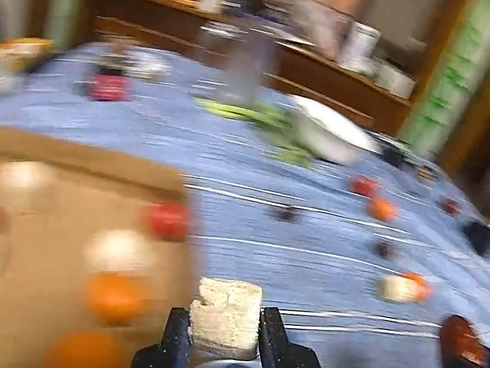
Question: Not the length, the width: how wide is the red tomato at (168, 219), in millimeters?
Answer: 30 mm

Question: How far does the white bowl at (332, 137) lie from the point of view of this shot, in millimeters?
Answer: 481 mm from the camera.

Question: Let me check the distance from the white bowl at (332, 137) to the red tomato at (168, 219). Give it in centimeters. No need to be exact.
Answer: I'd say 32 cm.

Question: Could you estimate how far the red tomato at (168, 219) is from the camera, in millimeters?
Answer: 263 mm.

